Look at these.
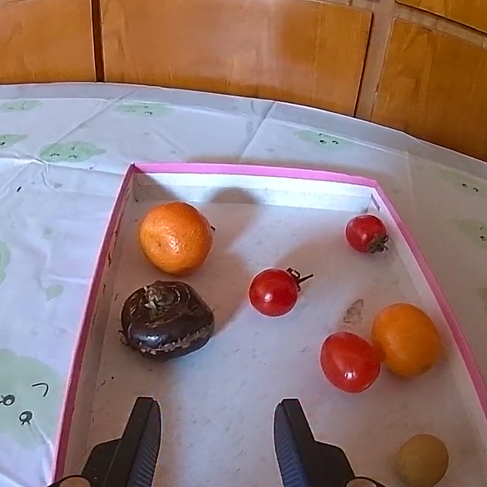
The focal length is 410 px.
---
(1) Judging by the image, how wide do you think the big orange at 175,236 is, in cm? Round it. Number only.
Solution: 4
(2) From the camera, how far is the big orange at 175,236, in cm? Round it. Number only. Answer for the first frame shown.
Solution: 22
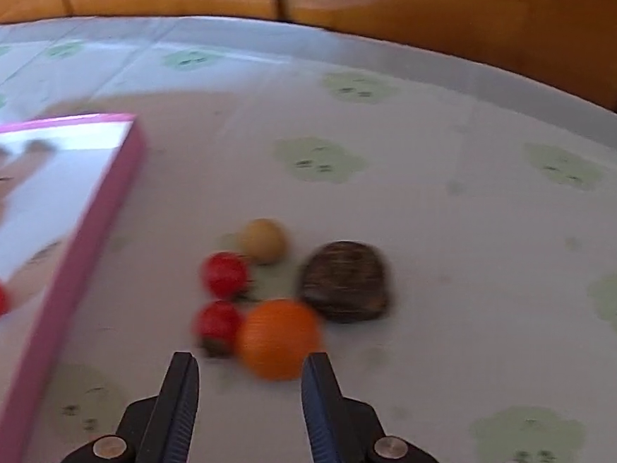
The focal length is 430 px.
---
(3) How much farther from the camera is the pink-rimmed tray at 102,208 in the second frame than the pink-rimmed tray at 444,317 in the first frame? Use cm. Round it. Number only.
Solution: 7
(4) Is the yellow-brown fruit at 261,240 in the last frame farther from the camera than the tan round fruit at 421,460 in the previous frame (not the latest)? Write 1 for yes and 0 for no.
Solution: 1
